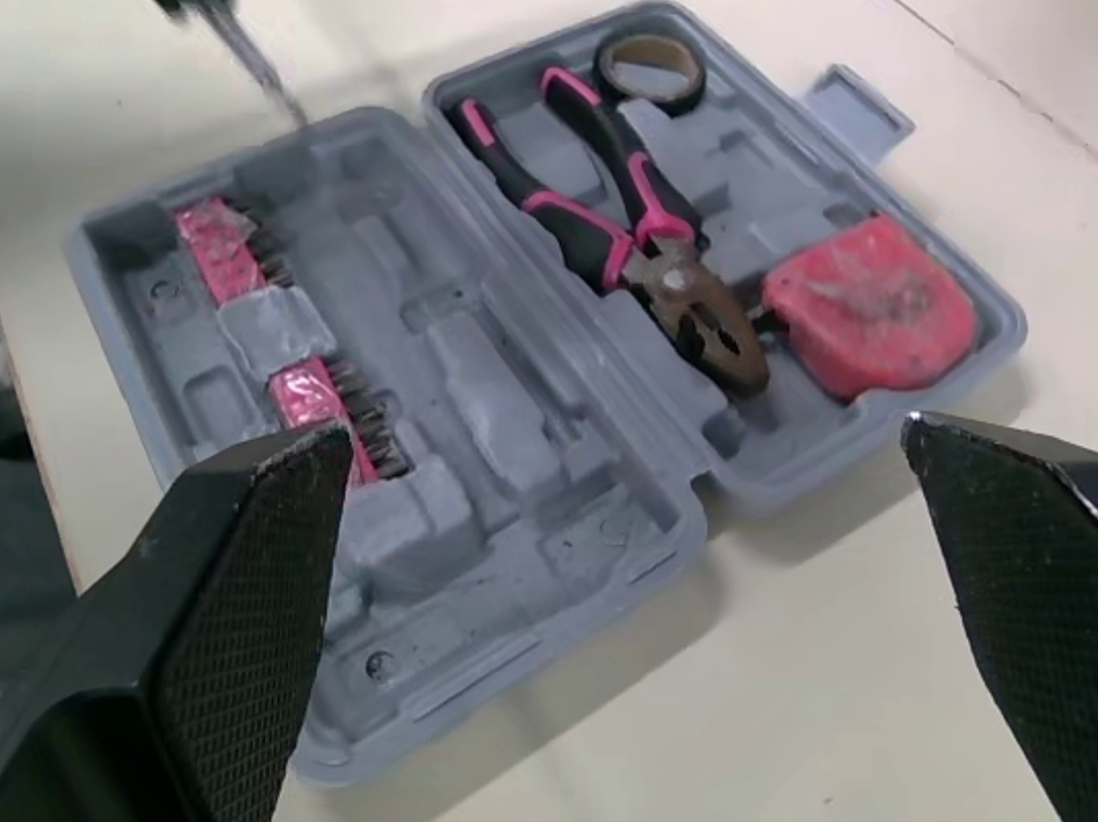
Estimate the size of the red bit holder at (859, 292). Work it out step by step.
True span: about 5.8 cm
Edges: (824, 240), (923, 387)
Span in the image = sqrt((923 - 824)^2 + (387 - 240)^2) = 177 px
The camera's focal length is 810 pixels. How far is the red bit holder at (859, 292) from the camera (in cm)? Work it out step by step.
Depth = focal length * true span / span in the image = 810 * 5.8 / 177 = 26.5 cm
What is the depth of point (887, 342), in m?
0.241
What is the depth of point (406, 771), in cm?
19.7
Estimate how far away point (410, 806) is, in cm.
19.3
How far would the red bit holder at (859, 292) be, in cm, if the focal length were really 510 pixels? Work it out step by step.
Depth = focal length * true span / span in the image = 510 * 5.8 / 177 = 16.7 cm
